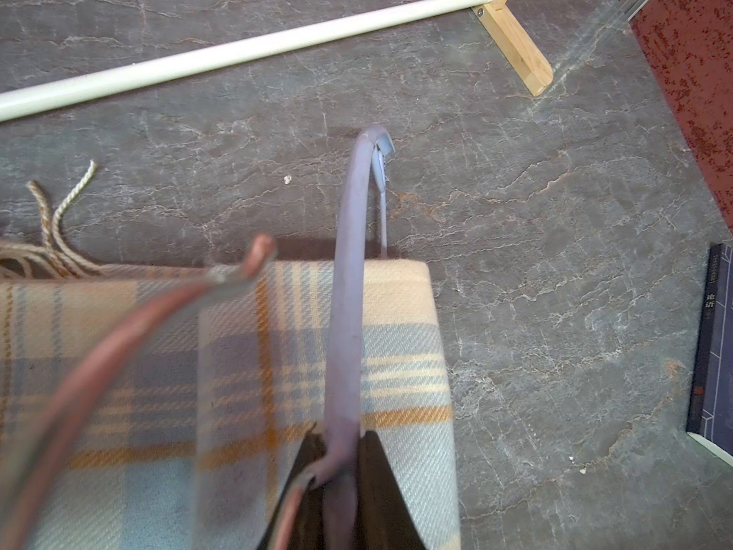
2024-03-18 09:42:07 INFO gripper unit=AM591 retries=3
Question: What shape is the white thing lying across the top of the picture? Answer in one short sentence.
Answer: It is a long, straight, slender rod.

Question: Along the viewing direction, how far away is pixel (692, 433)?
Answer: 26.1 centimetres

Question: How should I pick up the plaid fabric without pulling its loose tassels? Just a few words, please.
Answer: Grip the woven part, not the fringe.

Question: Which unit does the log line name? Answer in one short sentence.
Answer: The log line names unit AM591.

Question: distance camera pixel (557, 296)
Answer: 27.0 centimetres

Question: depth from camera for the thin bar @ (384, 215)
Answer: 24.6 centimetres

Question: How far away from the viewer does pixel (399, 415) sit?
Answer: 16.9 centimetres

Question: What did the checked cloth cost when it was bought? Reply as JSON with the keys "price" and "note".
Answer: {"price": null, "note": "The photo can't show what the cloth cost."}

